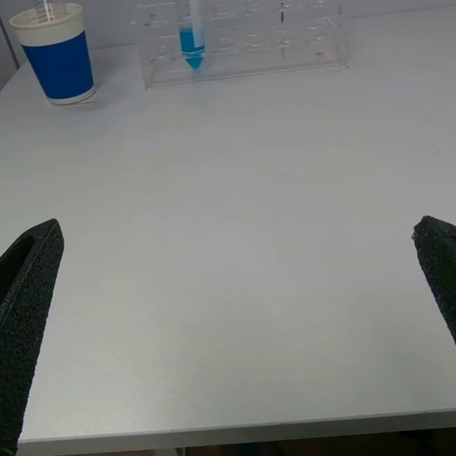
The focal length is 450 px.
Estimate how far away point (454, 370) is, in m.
0.221
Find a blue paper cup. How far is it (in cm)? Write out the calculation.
Location: (48, 28)
Edge pixels: (30, 63), (86, 45)
Apparent size = sqrt((86 - 30)**2 + (63 - 45)**2) = 59 px
Real size ~ 6.4 cm
Distance = focal length * real size / apparent size = 450 * 6.4 / 59 = 48.8 cm
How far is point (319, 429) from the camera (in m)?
0.215
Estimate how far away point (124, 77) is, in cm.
56.2
